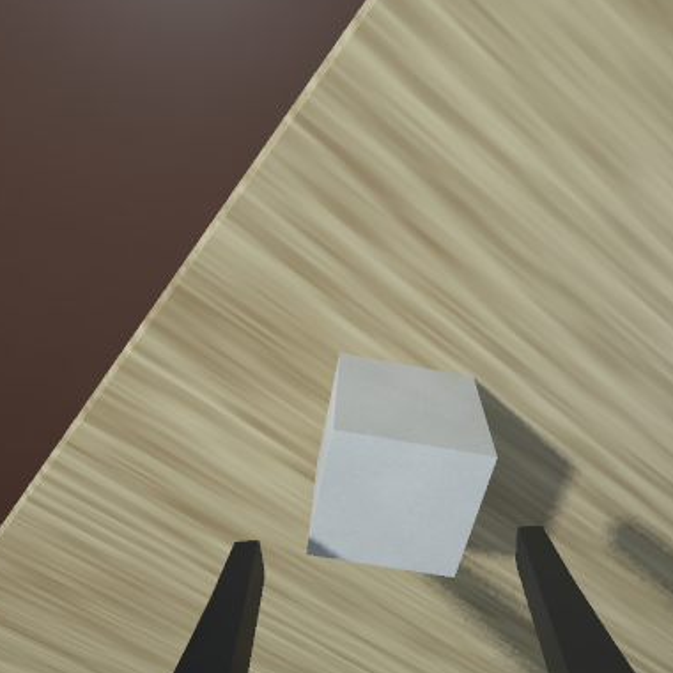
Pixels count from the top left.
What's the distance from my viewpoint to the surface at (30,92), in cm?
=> 107.9 cm
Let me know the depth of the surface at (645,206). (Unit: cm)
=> 16.9 cm
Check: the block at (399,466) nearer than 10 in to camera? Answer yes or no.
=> yes
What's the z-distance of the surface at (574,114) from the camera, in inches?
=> 6.3 in
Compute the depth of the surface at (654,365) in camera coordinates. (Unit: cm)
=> 18.8 cm
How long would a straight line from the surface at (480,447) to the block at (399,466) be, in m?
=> 0.021 m
